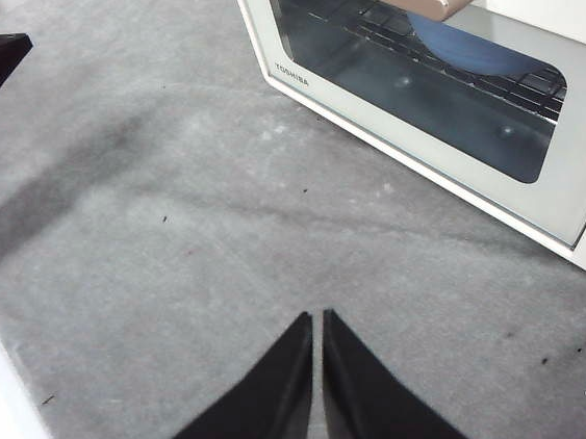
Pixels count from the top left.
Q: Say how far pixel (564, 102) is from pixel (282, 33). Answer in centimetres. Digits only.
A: 23.2
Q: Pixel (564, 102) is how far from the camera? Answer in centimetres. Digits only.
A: 21.3
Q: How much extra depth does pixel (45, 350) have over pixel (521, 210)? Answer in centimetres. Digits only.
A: 6.8
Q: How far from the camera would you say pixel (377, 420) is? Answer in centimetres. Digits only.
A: 7.3
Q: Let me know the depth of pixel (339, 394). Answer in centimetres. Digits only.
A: 8.9
